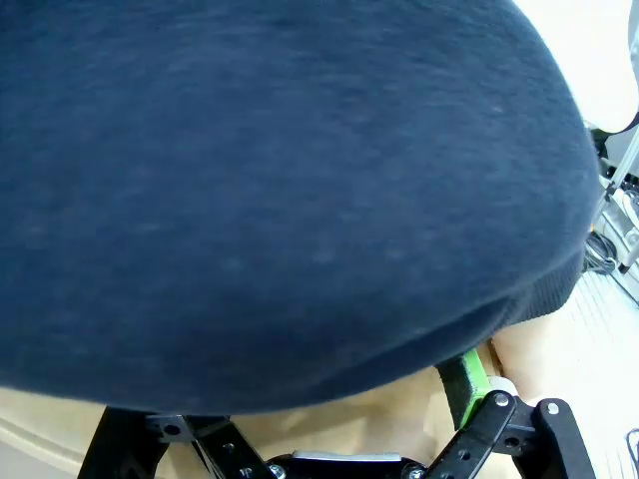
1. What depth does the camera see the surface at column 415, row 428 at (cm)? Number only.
23.7
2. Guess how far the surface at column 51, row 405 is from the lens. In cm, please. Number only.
19.8
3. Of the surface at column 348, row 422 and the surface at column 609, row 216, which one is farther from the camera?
surface at column 609, row 216
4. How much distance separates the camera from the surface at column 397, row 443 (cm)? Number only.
22.7
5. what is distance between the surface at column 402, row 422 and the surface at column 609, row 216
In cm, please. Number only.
88.0
